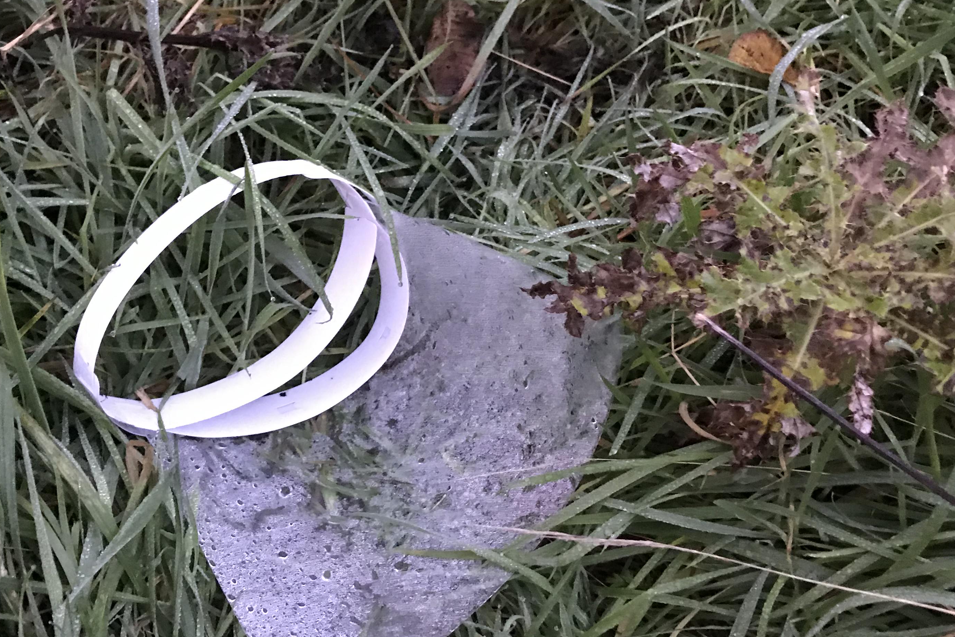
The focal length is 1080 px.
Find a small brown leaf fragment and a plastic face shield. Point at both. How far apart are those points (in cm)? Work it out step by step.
Small brown leaf fragment: at (454, 54), depth ~ 65.8 cm
Plastic face shield: at (372, 445), depth ~ 62.8 cm
Gap across the image ~ 24.0 cm
Depth gap = 65.8 - 62.8 = 3.0 cm
Distance = sqrt(gap across the image**2 + depth gap**2) = sqrt(24.0**2 + 3.0**2) = 24.2 cm
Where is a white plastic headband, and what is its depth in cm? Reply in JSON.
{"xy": [284, 361], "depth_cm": 59.5}
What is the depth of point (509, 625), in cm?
55.6
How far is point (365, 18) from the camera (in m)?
0.649
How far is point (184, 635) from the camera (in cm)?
56.4
